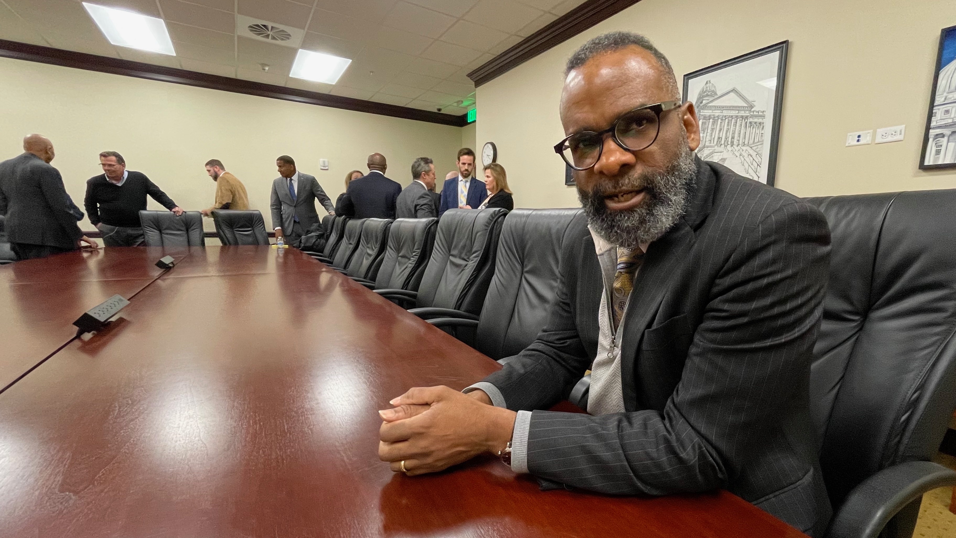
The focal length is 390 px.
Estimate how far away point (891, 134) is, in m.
1.968
